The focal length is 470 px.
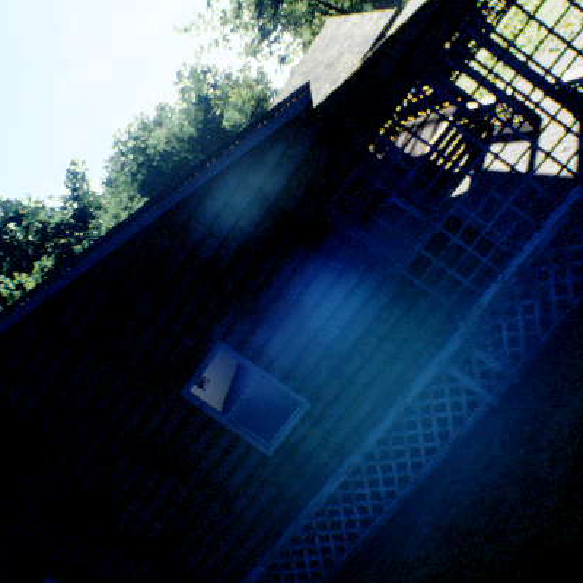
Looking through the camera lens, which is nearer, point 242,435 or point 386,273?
point 386,273

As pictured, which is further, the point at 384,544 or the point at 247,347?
the point at 384,544

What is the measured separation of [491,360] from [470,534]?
2.08 m

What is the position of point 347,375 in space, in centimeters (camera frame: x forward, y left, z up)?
(660, -75, -112)

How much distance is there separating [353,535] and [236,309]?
4.22 meters

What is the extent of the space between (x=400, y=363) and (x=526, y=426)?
63.7 inches

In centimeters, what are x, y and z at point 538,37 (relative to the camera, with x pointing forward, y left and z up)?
(1560, -850, 882)

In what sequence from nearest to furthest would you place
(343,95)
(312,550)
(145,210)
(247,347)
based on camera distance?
(343,95) → (145,210) → (247,347) → (312,550)

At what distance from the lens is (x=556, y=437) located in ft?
17.8

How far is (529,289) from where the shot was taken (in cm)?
687

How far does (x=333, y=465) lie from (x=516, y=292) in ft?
11.5

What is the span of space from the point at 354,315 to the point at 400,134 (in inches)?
764

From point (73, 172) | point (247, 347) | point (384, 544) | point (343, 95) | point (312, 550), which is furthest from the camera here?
point (73, 172)

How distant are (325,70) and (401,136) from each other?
7.71 m

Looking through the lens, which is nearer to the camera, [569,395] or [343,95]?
[343,95]

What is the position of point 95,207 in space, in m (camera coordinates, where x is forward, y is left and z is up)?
(50.86, 22.10, 9.52)

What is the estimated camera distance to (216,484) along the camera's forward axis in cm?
720

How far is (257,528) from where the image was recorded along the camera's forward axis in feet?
24.2

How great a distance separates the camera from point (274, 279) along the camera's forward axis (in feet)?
20.5

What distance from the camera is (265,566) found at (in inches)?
292

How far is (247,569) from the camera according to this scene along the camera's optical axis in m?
7.60

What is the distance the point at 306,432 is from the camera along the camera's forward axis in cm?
688

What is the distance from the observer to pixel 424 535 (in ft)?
21.0
